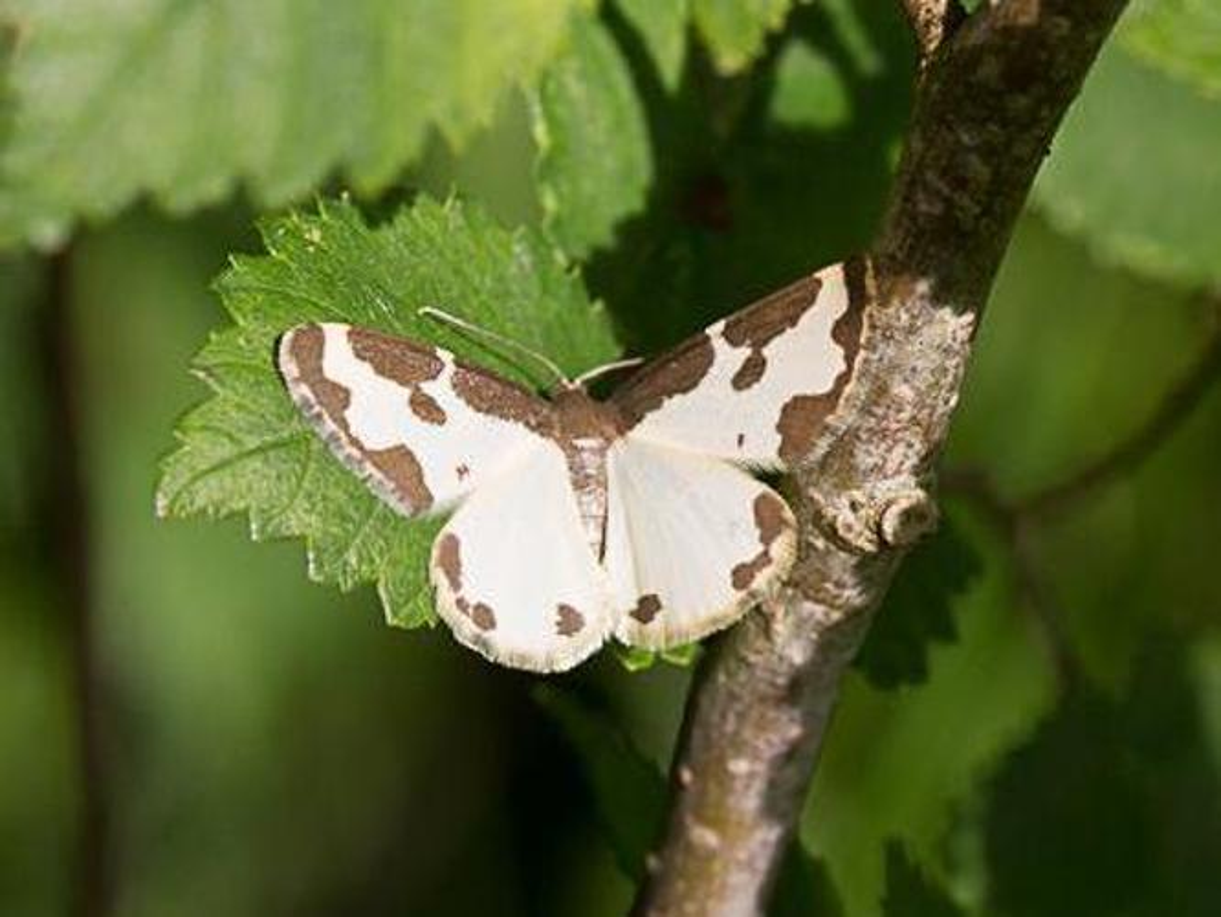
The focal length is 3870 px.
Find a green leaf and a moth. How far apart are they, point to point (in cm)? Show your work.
Green leaf: at (382, 298), depth ≈ 17.6 cm
Moth: at (591, 472), depth ≈ 17.5 cm
Gap across the image ≈ 1.2 cm
Depth gap = 17.6 − 17.5 = 0.1 cm
Straight-line distance = √(gap across the image² + depth gap²) = √(1.2² + 0.1²) = 1.2 cm
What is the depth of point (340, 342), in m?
0.169
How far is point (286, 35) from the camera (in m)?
0.204
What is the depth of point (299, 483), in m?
0.168
